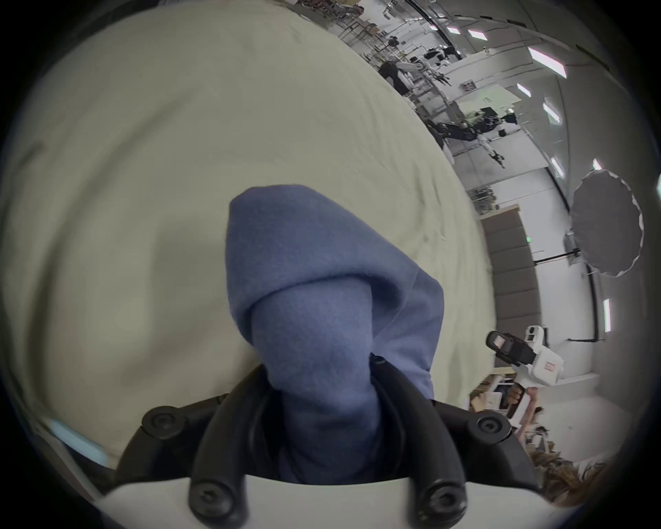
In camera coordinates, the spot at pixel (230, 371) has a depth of 0.101 meters.
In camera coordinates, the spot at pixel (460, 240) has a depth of 0.537 meters.
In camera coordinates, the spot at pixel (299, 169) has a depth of 0.171 meters.
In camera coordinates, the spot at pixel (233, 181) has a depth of 0.127 meters.
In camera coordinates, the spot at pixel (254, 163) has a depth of 0.141 meters.
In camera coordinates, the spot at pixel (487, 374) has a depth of 0.676 meters.
